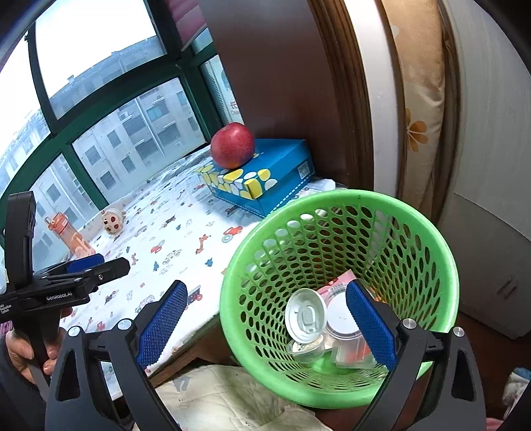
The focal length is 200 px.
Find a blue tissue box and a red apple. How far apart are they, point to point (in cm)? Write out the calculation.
Blue tissue box: at (281, 166), depth ≈ 34.3 cm
Red apple: at (233, 143), depth ≈ 33.9 cm
Difference in the image plane ≈ 9.6 cm
Depth difference = 34.3 − 33.9 = 0.4 cm
Distance = √(difference in the image plane² + depth difference²) = √(9.6² + 0.4²) = 9.6 cm
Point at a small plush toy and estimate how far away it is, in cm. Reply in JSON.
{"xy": [113, 217], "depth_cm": 56.3}
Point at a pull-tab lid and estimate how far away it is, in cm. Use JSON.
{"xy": [307, 307], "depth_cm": 32.0}
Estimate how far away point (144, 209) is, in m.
0.638
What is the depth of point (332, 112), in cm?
28.6
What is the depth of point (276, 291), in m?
0.321
